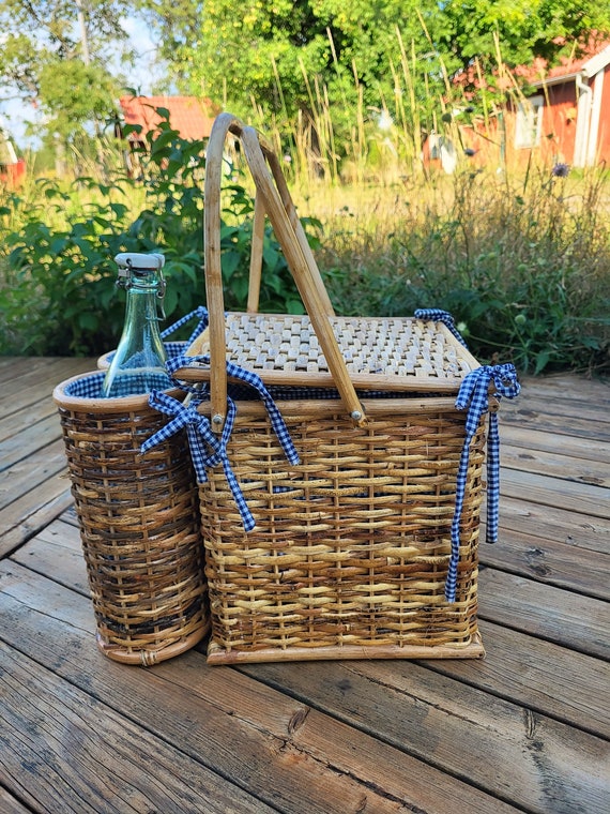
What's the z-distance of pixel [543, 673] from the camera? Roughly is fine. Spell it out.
seven hundred sixty millimetres
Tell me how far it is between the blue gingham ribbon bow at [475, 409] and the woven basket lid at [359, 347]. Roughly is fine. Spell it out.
one hundred forty-two millimetres
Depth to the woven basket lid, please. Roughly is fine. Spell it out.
seven hundred seventy-eight millimetres
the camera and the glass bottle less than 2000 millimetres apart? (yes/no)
yes
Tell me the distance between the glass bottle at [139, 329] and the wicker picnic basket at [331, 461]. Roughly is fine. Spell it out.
two hundred five millimetres
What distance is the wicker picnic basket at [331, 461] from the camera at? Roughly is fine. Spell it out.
seven hundred twenty millimetres
